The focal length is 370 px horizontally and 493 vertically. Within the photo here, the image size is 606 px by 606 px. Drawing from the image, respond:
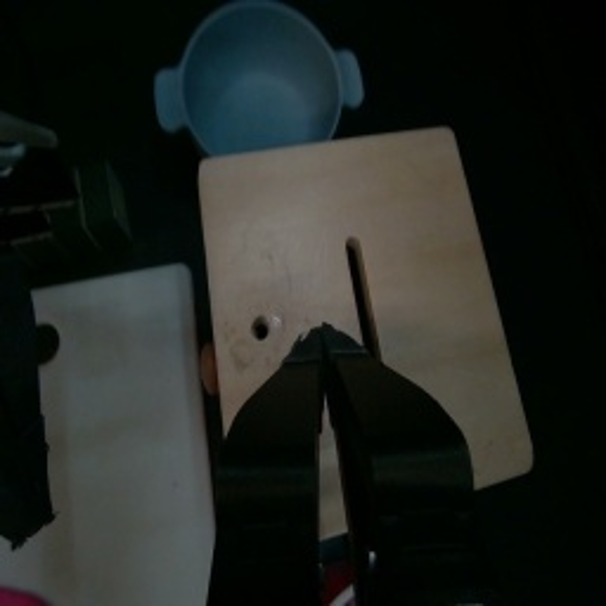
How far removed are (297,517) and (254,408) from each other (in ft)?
0.071

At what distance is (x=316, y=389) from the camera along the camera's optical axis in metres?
0.093

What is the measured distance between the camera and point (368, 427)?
0.080 m

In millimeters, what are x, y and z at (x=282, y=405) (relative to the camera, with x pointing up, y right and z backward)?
(-18, -4, -87)

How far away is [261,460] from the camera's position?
0.073m

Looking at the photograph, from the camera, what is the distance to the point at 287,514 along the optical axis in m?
0.072

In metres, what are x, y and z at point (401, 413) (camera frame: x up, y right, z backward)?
(-0.018, 0.022, -0.082)

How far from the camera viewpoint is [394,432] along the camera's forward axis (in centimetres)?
7.7

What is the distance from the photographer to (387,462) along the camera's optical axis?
0.072m

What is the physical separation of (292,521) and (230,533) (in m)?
0.012

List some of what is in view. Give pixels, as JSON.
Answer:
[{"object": "blue-grey bowl", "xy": [256, 74]}, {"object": "pale wooden box", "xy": [379, 240]}]

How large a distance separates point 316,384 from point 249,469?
28mm

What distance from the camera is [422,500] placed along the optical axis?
0.071m

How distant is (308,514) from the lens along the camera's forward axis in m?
0.072
